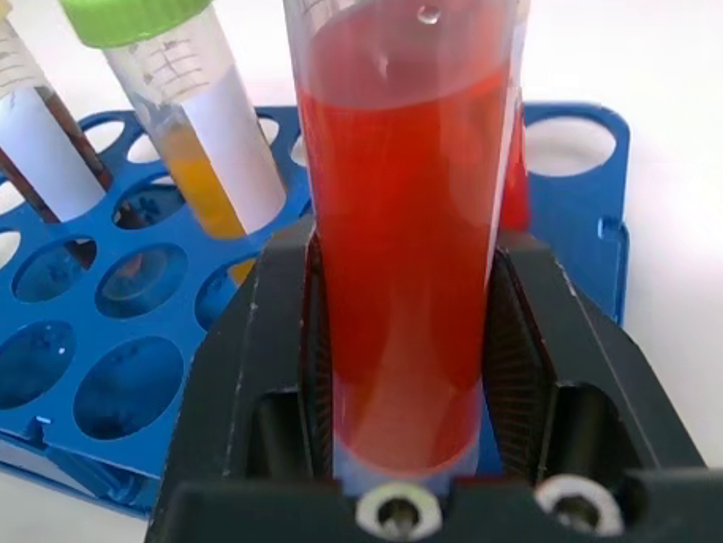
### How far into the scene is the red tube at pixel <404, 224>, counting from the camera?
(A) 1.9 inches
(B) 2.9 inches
(B) 2.9 inches

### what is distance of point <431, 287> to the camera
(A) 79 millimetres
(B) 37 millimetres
(A) 79 millimetres

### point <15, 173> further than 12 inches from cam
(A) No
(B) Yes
(A) No

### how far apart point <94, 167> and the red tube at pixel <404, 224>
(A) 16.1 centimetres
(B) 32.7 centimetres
(A) 16.1 centimetres

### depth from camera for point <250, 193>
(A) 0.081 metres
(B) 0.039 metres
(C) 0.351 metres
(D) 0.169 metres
(D) 0.169 metres

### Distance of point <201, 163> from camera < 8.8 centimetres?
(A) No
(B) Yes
(A) No

